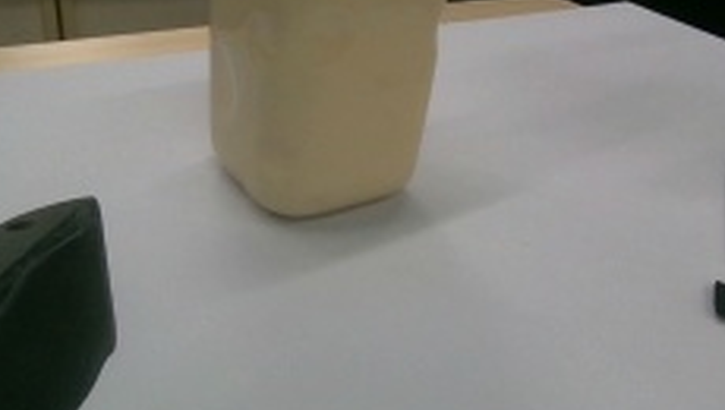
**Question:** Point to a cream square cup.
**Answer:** (326, 67)

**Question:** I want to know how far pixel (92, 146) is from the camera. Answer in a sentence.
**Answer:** From the lens, pixel (92, 146) is about 33.6 centimeters away.

